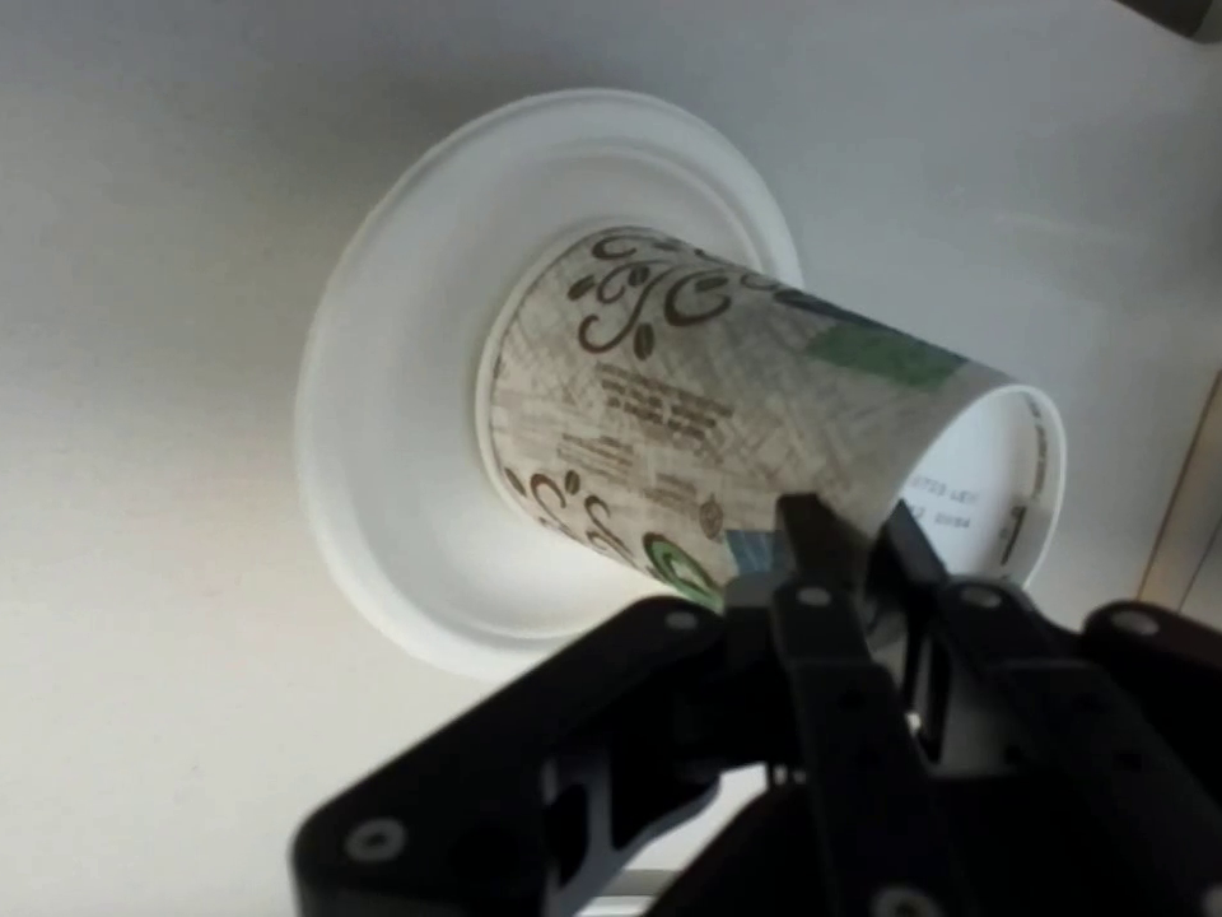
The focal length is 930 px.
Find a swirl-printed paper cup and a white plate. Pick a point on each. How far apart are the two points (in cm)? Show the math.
Swirl-printed paper cup: at (694, 392), depth ≈ 17.8 cm
White plate: at (479, 587), depth ≈ 27.1 cm
Offset across the image ≈ 7.8 cm
Depth offset = 27.1 - 17.8 = 9.3 cm
Straight-line distance = √(offset across the image² + depth offset²) = √(7.8² + 9.3²) = 12.1 cm
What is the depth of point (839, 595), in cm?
12.9
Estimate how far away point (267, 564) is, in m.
0.250
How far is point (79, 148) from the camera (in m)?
0.204
